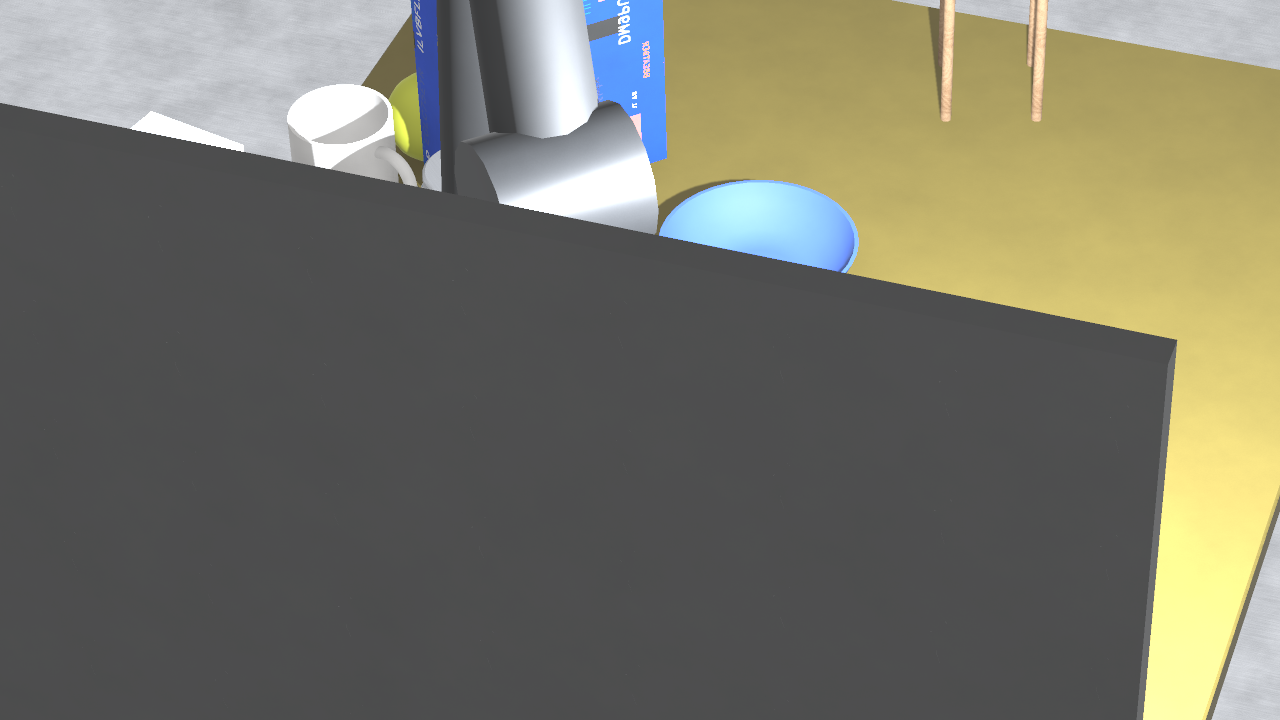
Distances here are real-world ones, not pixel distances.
1. what is distance between the spot at (390, 116) and the spot at (372, 127)
0.05 metres
2. Could you estimate how far the spot at (212, 141) is from the camera?
2.60 metres
3. Determine the distance from the spot at (212, 141) to the spot at (139, 614).
0.50 metres
4. i need the depth for the spot at (390, 116)
2.77 metres
5. Does the spot at (372, 127) lie beyond 6 metres of the camera?
no
6. checking depth order, the spot at (170, 90) or the spot at (344, 590) nearer the camera?
the spot at (344, 590)
